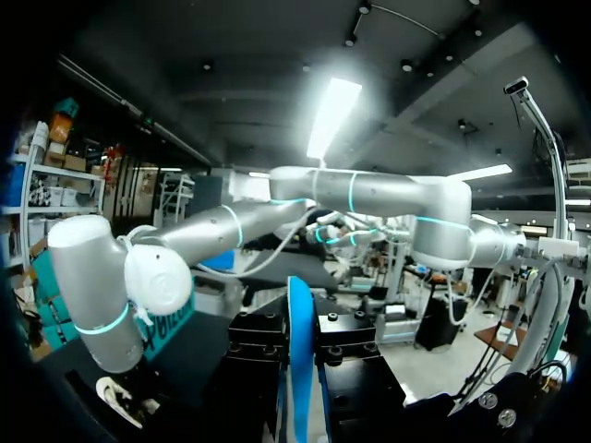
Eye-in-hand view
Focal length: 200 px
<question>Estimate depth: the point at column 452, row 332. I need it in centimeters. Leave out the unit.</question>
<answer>150.6</answer>
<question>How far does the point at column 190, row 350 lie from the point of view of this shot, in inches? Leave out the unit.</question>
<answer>17.3</answer>
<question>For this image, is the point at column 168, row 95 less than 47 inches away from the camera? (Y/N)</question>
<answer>N</answer>
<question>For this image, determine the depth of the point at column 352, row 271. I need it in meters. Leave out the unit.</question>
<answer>3.700</answer>
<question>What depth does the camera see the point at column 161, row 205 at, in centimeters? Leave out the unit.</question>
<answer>358.6</answer>
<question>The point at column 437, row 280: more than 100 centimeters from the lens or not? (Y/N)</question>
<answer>Y</answer>
